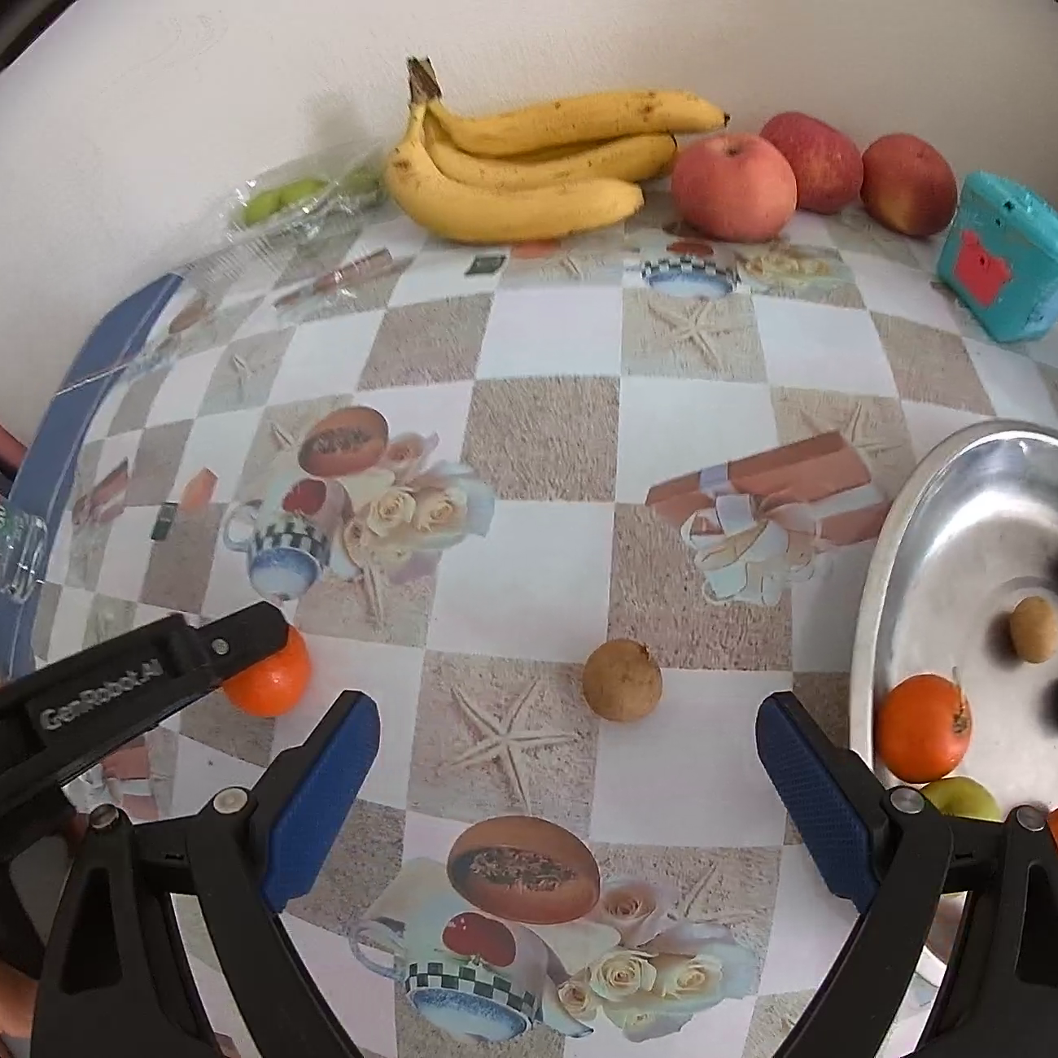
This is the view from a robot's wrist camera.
The small tan fruit near (622, 677) less wide than 1 centimetre? Write 1 for yes and 0 for no. Answer: 0
How far do you reckon the small tan fruit near (622, 677) is from the metal tray near (980, 531), in cm? Roughly is fine. Spell it out. Answer: Seventeen centimetres
i need the depth for the small tan fruit near (622, 677)
[cm] Roughly is fine. Spell it out. Answer: Fourteen centimetres
